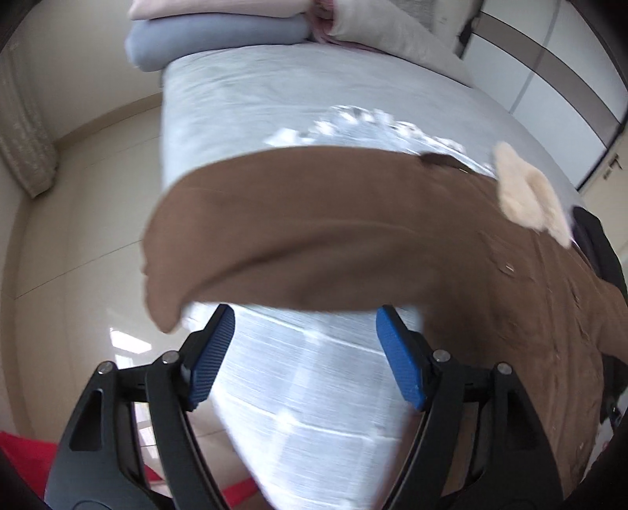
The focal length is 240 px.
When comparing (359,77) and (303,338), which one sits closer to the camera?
(303,338)

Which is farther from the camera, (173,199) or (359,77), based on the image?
(359,77)

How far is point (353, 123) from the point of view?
324mm

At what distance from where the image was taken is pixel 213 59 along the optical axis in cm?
44.8

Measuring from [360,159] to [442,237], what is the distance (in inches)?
4.64

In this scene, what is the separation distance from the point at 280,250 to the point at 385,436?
175 millimetres

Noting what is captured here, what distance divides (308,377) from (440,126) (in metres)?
0.51

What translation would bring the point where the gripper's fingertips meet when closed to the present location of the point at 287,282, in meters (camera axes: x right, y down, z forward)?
(-0.014, -0.012, 0.057)

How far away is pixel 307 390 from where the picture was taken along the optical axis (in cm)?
15.8

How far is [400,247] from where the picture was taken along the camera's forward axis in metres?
0.20

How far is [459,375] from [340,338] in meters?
0.12

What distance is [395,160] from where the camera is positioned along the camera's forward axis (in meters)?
0.25

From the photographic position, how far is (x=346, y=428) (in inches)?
5.72

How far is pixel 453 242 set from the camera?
0.21 meters

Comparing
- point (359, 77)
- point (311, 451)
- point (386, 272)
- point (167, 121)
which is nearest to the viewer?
point (311, 451)

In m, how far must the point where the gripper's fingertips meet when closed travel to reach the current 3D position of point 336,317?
0.07

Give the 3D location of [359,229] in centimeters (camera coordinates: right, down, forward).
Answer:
(4.6, -2.0, 20.0)

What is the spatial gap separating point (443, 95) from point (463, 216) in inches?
24.21

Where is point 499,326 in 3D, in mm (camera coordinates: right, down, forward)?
(191, 73, 174)

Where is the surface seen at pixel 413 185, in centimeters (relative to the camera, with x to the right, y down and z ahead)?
(11.7, -7.3, 23.7)

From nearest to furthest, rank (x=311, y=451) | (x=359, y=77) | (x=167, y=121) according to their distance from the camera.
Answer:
1. (x=311, y=451)
2. (x=167, y=121)
3. (x=359, y=77)

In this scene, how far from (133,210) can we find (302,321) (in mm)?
849

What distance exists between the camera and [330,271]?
19.1cm

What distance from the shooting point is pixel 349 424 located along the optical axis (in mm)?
147

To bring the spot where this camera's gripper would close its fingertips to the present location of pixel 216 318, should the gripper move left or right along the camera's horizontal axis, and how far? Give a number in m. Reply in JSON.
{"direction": "left", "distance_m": 0.038}

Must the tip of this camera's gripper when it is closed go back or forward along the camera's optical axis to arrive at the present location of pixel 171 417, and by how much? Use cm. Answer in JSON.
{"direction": "back", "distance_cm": 8.4}
